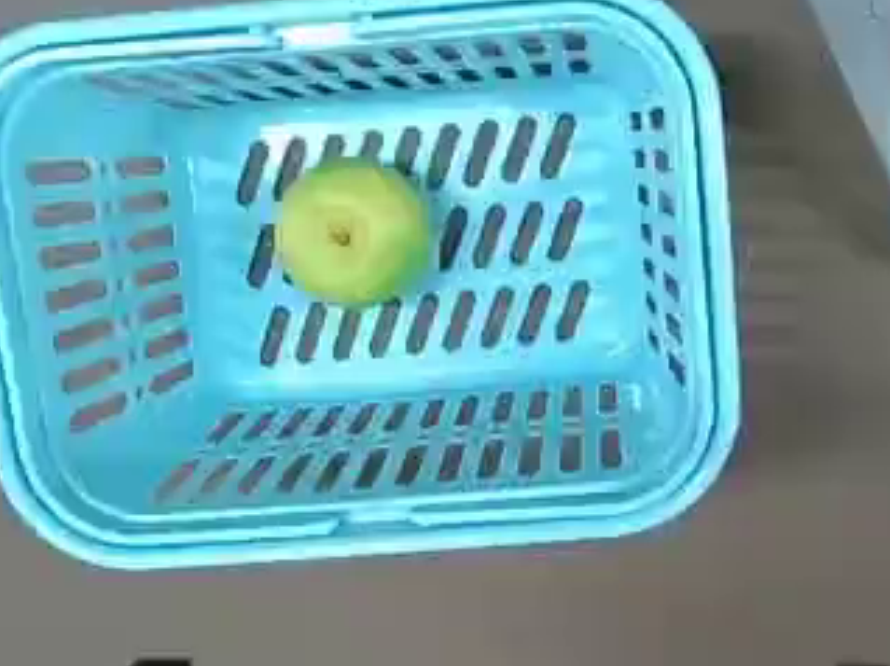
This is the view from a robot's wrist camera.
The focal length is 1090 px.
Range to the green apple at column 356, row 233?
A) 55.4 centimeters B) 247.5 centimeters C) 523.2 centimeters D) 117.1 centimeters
A
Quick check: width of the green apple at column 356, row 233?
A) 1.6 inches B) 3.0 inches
B
